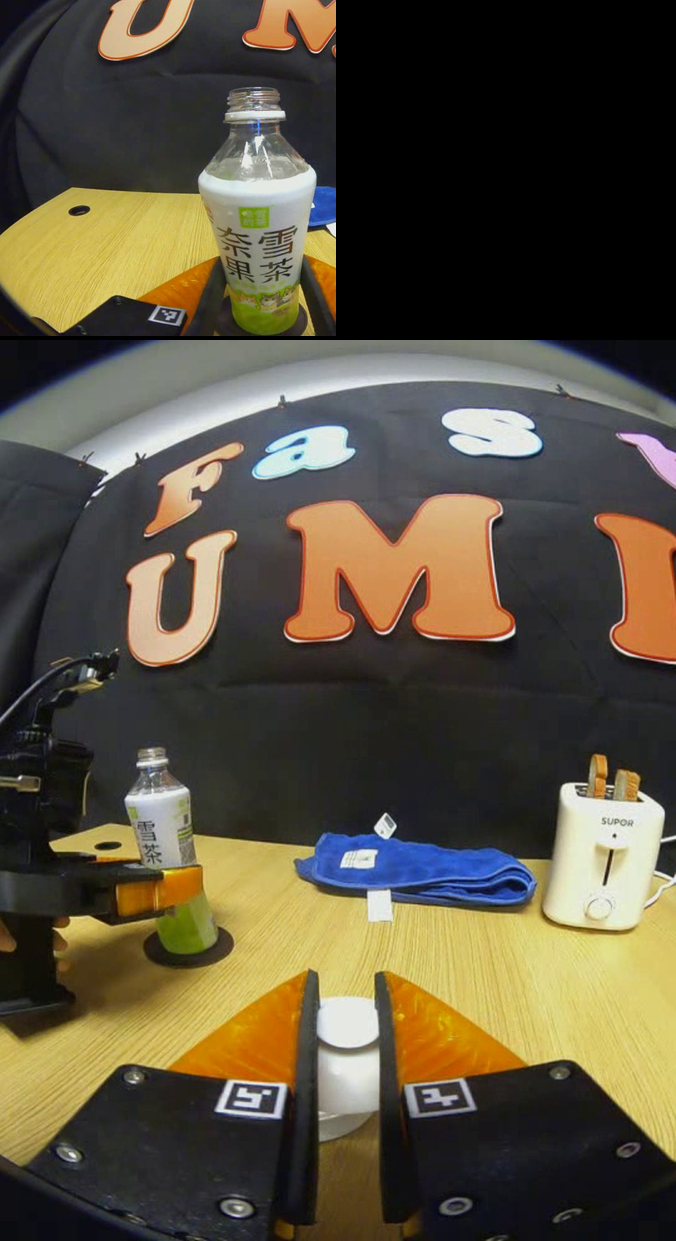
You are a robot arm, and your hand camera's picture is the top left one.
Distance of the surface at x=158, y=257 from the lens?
I'd estimate 274 millimeters.
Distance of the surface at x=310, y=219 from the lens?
I'd estimate 269 millimeters.
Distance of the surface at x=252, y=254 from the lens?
I'd estimate 84 millimeters.
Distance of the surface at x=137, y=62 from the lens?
I'd estimate 427 millimeters.
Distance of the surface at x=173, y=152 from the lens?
I'd estimate 472 millimeters.
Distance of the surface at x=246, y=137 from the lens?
I'd estimate 85 millimeters.
